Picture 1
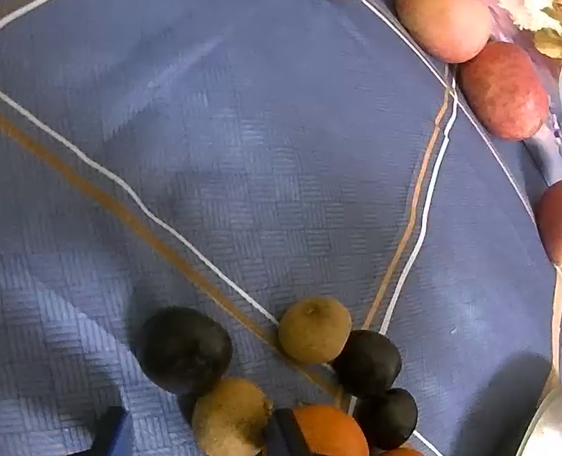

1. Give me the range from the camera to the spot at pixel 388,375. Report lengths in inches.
6.1
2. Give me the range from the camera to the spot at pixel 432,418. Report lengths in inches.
7.5
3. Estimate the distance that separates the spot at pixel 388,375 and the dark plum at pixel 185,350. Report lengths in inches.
3.3
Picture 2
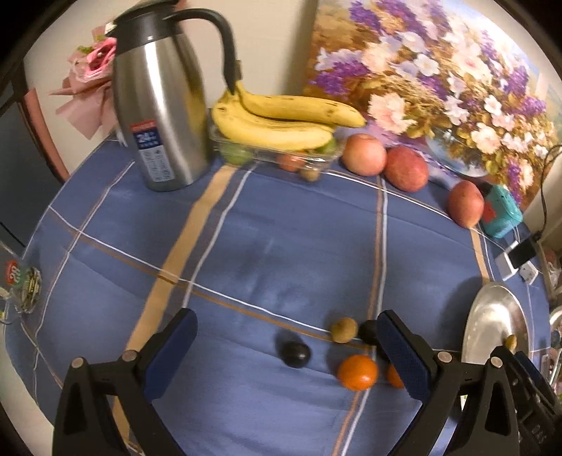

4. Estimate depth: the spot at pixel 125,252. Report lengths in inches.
8.6
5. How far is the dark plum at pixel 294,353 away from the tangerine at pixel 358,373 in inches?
2.3
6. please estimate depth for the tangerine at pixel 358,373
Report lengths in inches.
6.0
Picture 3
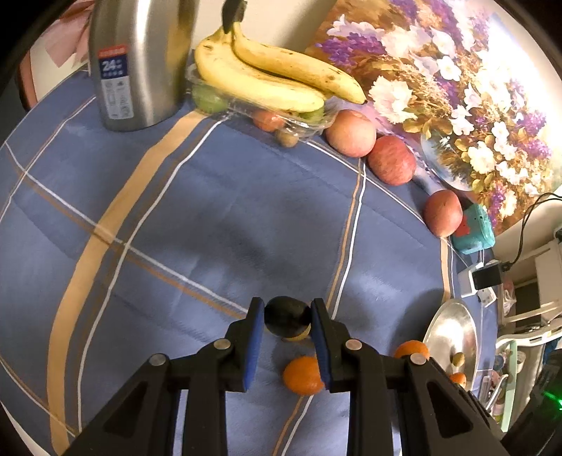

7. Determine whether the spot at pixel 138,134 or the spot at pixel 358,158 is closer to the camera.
spot at pixel 138,134
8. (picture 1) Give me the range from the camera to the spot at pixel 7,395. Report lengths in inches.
3.7
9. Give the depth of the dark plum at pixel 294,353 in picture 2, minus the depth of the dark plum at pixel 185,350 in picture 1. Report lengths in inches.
2.2
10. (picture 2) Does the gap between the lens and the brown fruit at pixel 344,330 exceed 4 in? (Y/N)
Y
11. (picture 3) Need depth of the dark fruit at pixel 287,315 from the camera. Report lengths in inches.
4.3
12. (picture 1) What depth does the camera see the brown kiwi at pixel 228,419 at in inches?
4.4
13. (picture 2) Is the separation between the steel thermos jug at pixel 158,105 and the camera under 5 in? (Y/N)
N
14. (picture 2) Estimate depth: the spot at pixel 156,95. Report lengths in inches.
6.2
